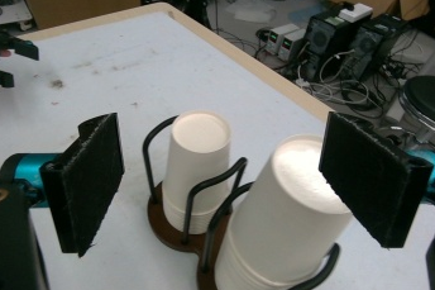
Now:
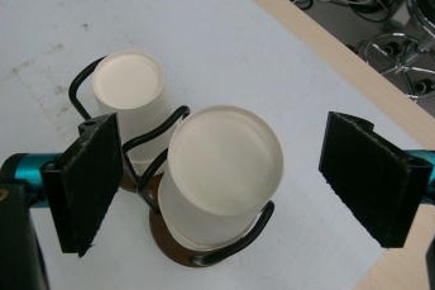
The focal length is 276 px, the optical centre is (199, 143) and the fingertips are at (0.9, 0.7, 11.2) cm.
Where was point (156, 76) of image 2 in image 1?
[223, 131]
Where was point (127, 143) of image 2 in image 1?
[196, 186]
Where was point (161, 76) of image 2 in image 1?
[228, 130]
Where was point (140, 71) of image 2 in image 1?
[211, 125]
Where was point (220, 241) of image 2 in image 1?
[294, 276]
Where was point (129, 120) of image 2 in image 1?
[200, 164]
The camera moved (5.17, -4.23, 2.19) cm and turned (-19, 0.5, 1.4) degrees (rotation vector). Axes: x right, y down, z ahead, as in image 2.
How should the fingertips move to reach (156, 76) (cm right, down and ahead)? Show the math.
Same point in image 1: (223, 131)
Lens distortion: small
With the camera's turn undone = (223, 131) rotated by (19, -0.5, -1.4) degrees = (221, 34)
Parallax in x = 221 - 156 = 65 px
Pixels from centre = 221 - 199 = 22 px
Depth = (focal length * move right - pixels from centre * move ahead) / parallax = (276 * 5.17 - 22 * 2.19) / 65 = (1426.92 - 48.18) / 65 = 1378.74 / 65 = 21.2 cm
Right of the camera = (x - centre x) * depth / focal length = (156 - 199) * 21.2 / 276 = -3.3 cm
Down from the camera = (y - centre y) * depth / focal length = (76 - 143) * 21.2 / 276 = -5.1 cm
Offset = (right, down, depth) - fingertips = (-3.3, -5.1, 21.2) - (0.9, 0.7, 11.2) = (-4.2, -5.8, 10.0) cm
Between the fingers? no
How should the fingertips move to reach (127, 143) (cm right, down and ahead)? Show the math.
Same point in image 1: (196, 186)
Lens distortion: small
With the camera's turn undone = (196, 186) rotated by (19, -0.5, -1.4) degrees = (193, 94)
Parallax in x = 193 - 127 = 66 px
Pixels from centre = 193 - 199 = -6 px
Depth = (focal length * move right - pixels from centre * move ahead) / parallax = (276 * 5.17 - (-6) * 2.19) / 66 = (1426.92 - (-13.14)) / 66 = 1440.06 / 66 = 21.8 cm
Right of the camera = (x - centre x) * depth / focal length = (127 - 199) * 21.8 / 276 = -5.7 cm
Down from the camera = (y - centre y) * depth / focal length = (143 - 143) * 21.8 / 276 = 0.0 cm
Offset = (right, down, depth) - fingertips = (-5.7, 0.0, 21.8) - (0.9, 0.7, 11.2) = (-6.6, -0.7, 10.6) cm
Between the fingers? no
